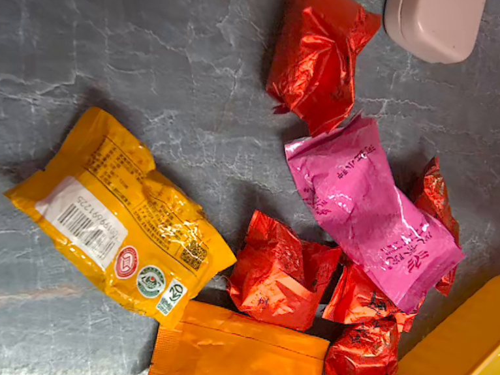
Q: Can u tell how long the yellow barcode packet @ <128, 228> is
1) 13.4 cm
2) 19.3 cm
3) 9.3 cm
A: 3
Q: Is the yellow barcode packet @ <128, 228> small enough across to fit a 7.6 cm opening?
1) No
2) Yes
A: 2
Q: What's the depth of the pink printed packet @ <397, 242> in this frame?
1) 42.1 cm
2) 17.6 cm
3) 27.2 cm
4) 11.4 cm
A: 3
